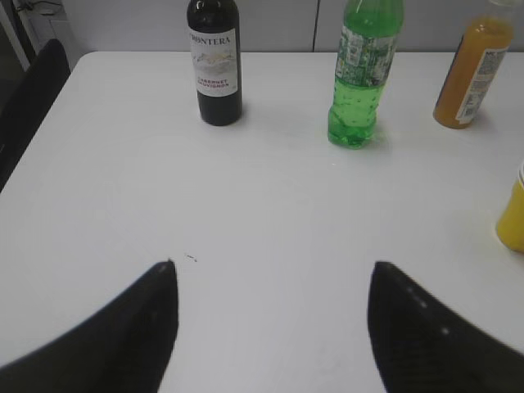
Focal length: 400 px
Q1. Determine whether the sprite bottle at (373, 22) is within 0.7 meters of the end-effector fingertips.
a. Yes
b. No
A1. a. Yes

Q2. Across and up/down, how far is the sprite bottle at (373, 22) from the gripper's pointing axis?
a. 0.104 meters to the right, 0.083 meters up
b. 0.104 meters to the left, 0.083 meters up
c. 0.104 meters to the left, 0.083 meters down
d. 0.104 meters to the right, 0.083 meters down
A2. a. 0.104 meters to the right, 0.083 meters up

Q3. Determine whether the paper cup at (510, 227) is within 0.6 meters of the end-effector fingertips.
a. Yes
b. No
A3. a. Yes

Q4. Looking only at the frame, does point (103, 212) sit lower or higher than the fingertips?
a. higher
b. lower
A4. a. higher

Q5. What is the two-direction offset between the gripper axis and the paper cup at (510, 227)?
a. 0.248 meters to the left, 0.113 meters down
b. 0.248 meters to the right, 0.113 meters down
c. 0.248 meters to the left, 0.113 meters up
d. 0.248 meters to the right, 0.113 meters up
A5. b. 0.248 meters to the right, 0.113 meters down

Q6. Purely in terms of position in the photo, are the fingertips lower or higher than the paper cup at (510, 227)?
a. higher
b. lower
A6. b. lower

